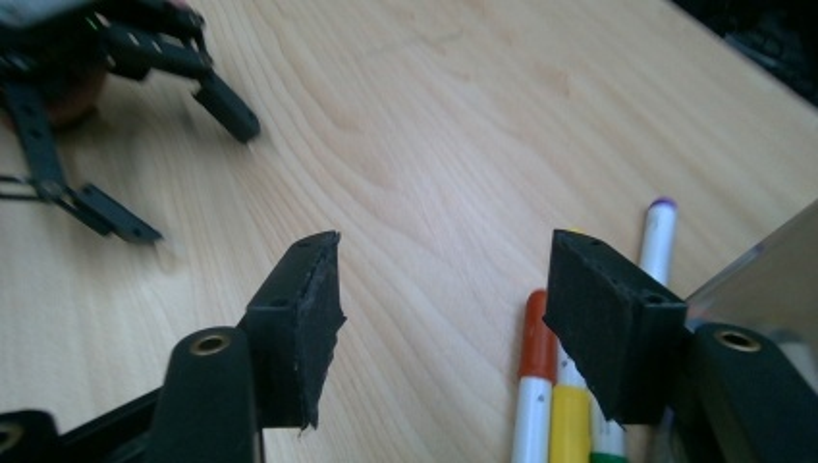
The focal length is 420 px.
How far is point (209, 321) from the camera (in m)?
0.203
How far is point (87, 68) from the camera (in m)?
0.207
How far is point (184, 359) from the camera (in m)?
0.063
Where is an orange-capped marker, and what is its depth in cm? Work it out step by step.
Location: (537, 361)
Edge pixels: (519, 375), (553, 378)
Size in the image = √((553 - 519)² + (378 - 375)²) = 34 px
Actual size ≈ 1.6 cm
Distance = focal length · actual size / size in the image = 420 · 1.6 / 34 = 19.8 cm
